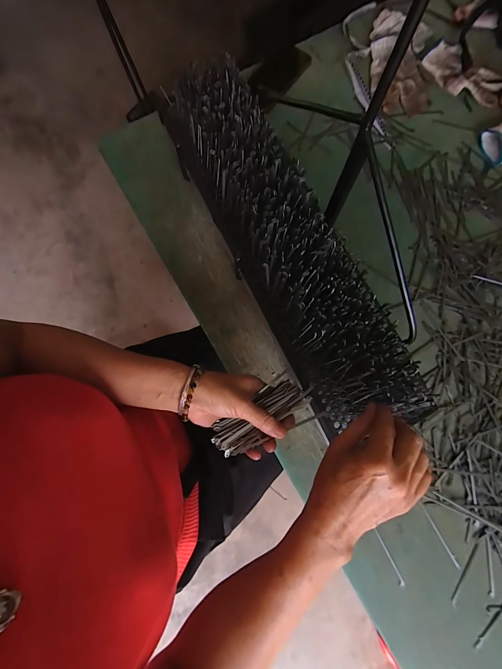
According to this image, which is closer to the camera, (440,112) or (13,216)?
(440,112)

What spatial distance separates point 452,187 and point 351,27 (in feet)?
1.360

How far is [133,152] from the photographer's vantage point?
54.7 cm

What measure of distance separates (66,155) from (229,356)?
1.441m

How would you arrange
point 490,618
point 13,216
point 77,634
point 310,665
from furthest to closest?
point 13,216
point 310,665
point 490,618
point 77,634

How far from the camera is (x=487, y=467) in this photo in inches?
16.63

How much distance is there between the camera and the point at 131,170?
21.21 inches

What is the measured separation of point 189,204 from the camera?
1.682 feet

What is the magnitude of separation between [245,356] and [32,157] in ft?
5.407

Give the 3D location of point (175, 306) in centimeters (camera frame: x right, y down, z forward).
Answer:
(-30.2, -11.2, 111.3)

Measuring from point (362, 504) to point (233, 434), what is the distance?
0.469 feet

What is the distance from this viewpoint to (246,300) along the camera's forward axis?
0.475 m

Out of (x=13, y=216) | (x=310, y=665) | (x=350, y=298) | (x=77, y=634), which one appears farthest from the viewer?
(x=13, y=216)

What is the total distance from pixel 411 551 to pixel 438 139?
2.363 feet

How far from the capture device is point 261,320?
46.7 centimetres

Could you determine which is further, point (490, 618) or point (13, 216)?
point (13, 216)

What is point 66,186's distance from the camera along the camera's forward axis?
128.2 centimetres

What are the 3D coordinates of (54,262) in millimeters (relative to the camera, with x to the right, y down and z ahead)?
(-867, -320, 1223)

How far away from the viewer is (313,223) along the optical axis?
1.192 feet

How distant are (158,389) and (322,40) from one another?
2.507ft

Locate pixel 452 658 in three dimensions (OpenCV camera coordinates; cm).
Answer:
(27.4, 44.2, 38.8)

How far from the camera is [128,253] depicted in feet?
3.960

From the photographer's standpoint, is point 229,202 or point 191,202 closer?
point 229,202
